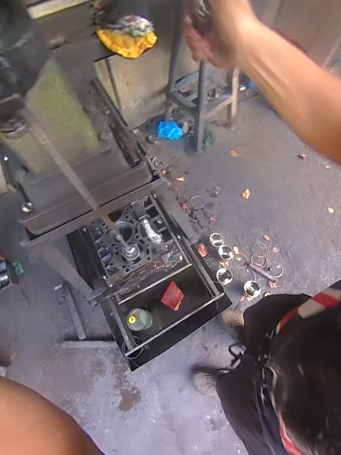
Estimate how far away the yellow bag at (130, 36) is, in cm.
60.0
